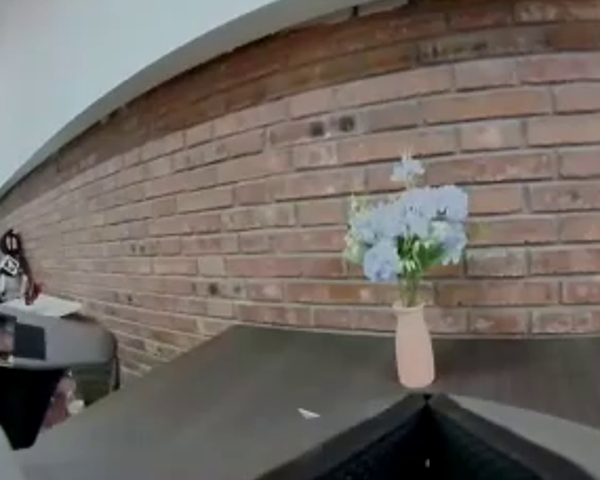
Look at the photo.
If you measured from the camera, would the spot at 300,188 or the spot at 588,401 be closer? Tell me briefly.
Closer: the spot at 588,401
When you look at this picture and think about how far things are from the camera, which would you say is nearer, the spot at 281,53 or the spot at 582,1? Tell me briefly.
The spot at 582,1, it seems.
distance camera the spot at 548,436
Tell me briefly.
9.4 inches.
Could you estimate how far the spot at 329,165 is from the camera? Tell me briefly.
Somewhere near 26.3 inches.
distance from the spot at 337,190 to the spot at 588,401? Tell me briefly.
Somewhere around 23.0 inches.
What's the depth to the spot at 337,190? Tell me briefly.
Looks like 26.2 inches.
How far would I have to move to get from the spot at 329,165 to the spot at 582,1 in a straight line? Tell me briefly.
They're about 23.6 inches apart.
